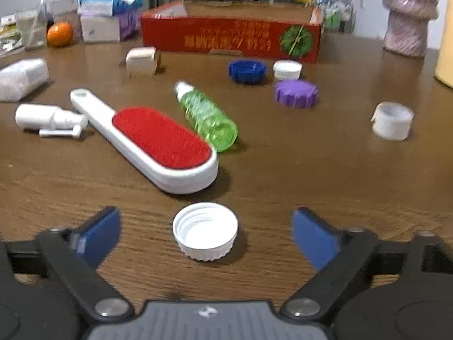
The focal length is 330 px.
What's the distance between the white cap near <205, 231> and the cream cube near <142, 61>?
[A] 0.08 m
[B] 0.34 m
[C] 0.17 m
B
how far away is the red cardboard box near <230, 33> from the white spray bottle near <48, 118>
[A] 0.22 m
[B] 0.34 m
B
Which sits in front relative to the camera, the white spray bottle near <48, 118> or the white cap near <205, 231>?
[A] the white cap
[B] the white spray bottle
A
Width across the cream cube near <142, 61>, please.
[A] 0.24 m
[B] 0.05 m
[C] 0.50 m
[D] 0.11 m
B
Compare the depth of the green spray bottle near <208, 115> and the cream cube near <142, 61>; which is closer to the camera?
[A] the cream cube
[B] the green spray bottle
B
